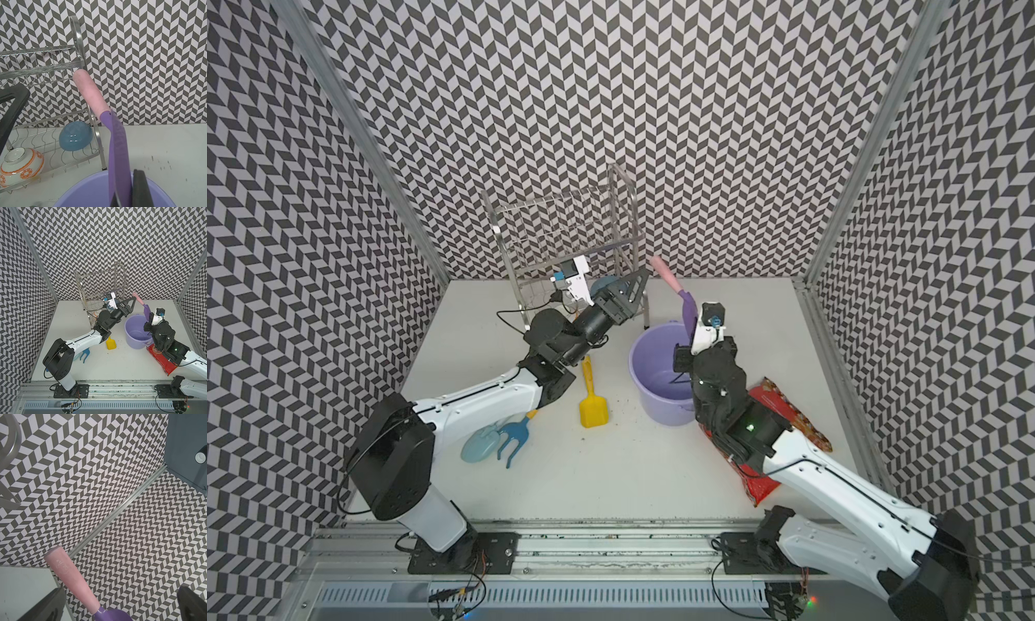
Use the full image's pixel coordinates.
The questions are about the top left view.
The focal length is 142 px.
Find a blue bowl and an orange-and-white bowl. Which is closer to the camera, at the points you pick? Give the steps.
Blue bowl: at (75, 136), depth ≈ 47.3 cm
Orange-and-white bowl: at (22, 167), depth ≈ 37.8 cm
Compare the depths: 37.8 < 47.3
Closer: orange-and-white bowl
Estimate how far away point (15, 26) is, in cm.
46.5
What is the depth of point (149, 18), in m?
0.449
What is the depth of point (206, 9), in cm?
42.9
